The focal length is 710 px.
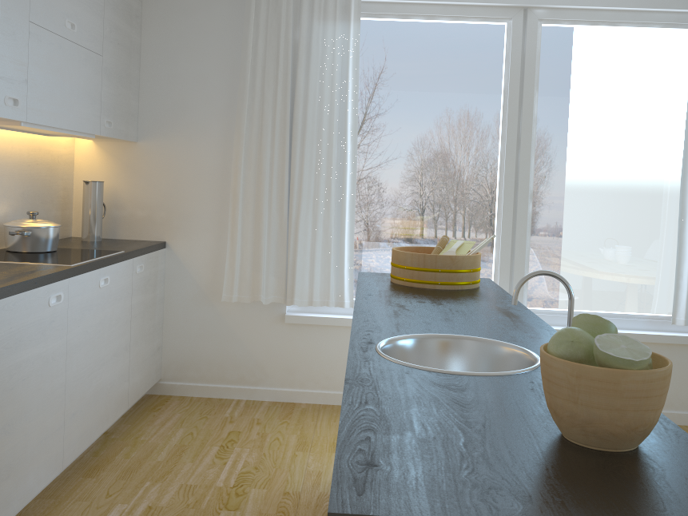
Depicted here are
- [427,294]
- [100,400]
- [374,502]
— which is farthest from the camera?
[100,400]

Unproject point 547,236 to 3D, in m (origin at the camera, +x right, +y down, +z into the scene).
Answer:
(1.25, -0.13, 4.34)

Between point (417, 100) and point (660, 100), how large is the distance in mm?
1462

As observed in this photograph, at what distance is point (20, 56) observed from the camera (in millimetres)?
2794

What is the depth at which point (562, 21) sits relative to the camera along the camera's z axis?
13.7 feet

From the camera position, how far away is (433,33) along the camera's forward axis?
167 inches

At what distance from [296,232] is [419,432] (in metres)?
3.04

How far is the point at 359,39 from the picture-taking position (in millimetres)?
4143

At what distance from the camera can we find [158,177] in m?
4.30

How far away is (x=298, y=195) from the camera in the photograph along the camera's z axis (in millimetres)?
4178

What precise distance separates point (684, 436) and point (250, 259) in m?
3.24

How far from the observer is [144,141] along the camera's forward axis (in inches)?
169

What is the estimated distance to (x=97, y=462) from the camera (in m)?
3.37

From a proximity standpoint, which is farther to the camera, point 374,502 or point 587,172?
point 587,172

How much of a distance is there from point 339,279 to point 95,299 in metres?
1.48

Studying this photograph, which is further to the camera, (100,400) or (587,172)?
(587,172)

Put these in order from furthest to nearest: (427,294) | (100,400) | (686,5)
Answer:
(686,5) → (100,400) → (427,294)

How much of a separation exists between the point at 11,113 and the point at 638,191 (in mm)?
3470

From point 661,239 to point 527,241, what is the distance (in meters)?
0.80

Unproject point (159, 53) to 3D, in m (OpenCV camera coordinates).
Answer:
(-1.12, -1.24, 4.22)

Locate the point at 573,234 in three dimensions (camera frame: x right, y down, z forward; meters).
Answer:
(1.40, -0.15, 4.34)

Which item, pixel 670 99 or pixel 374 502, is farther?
pixel 670 99

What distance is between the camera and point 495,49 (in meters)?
4.23
